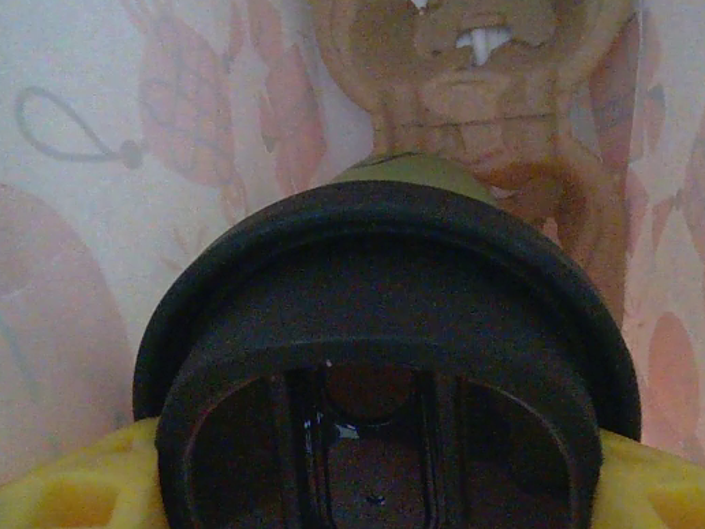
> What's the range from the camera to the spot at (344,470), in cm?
8.3
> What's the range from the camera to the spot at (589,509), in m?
0.073
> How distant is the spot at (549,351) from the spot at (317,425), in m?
0.036
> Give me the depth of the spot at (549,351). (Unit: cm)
7.1
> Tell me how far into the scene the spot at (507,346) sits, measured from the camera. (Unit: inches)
2.6
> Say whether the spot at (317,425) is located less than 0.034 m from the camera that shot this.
No.
